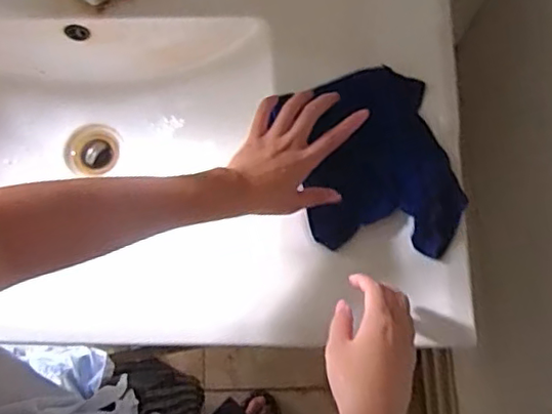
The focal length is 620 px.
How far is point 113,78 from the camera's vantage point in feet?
2.480

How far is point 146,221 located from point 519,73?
71.2 cm

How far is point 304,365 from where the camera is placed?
128.4 cm

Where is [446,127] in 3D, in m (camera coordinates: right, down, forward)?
(0.171, -0.082, 0.637)

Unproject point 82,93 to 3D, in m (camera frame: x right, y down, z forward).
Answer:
(-0.242, -0.142, 0.756)

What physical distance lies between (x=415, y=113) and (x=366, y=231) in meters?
0.131

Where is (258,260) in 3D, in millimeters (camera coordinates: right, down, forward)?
(-18, 51, 604)

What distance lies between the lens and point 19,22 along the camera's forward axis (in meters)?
0.667

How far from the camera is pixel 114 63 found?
2.418 feet

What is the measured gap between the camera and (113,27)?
0.682 metres

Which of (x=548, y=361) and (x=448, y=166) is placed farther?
(x=548, y=361)

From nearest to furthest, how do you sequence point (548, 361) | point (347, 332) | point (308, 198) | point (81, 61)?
point (347, 332), point (308, 198), point (81, 61), point (548, 361)

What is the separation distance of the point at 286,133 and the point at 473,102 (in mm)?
549

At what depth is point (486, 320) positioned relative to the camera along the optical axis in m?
1.074

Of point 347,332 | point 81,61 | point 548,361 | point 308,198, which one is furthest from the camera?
point 548,361

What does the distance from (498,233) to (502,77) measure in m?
0.256

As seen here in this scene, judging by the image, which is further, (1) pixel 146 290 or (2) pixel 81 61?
(2) pixel 81 61

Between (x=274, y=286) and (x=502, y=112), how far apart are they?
1.922ft

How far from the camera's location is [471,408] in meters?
1.069

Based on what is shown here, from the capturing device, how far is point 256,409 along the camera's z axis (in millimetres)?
1266

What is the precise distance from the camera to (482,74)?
0.976 metres

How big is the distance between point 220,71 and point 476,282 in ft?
1.996

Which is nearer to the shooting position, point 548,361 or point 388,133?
point 388,133
